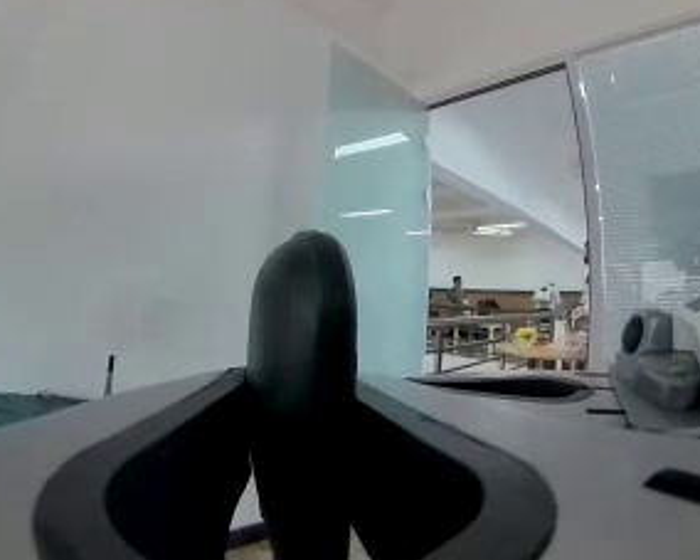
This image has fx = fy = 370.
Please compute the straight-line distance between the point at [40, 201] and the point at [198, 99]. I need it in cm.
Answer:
Approximately 65 centimeters.
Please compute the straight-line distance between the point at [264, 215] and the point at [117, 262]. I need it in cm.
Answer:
Approximately 59 centimeters.
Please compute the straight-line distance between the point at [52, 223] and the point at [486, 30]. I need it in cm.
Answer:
Approximately 225 centimeters.
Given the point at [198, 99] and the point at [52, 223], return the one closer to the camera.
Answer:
The point at [52, 223], it seems.
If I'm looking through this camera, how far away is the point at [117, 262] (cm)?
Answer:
That's 103 centimeters.
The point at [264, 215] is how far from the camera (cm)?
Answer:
That's 141 centimeters.
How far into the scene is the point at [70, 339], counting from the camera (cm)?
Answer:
95 centimeters or so.
